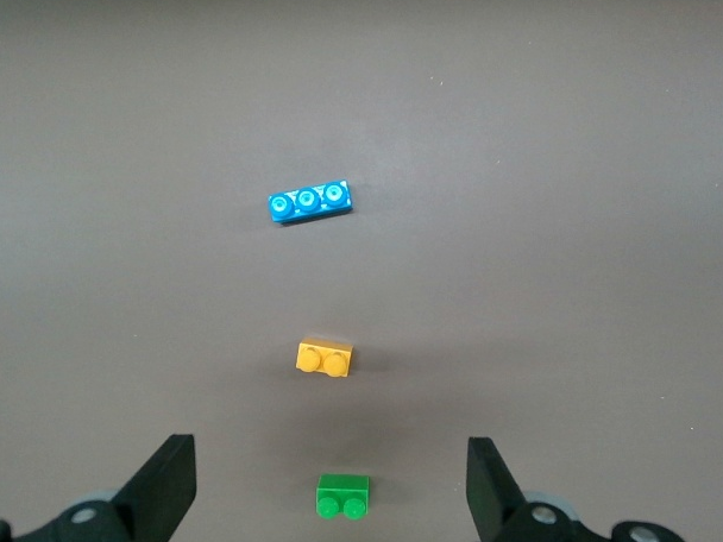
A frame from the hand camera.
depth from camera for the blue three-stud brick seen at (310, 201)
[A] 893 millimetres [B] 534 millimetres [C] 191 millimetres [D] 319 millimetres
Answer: B
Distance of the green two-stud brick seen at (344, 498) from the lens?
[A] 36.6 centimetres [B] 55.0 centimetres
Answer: B
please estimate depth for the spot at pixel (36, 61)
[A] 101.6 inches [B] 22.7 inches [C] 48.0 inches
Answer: B
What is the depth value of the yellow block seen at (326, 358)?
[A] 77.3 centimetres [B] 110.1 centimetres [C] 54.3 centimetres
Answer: C
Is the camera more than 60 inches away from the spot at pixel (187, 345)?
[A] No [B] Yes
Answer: A
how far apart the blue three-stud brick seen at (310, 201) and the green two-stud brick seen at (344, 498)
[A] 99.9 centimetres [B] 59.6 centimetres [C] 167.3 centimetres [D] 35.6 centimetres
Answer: D
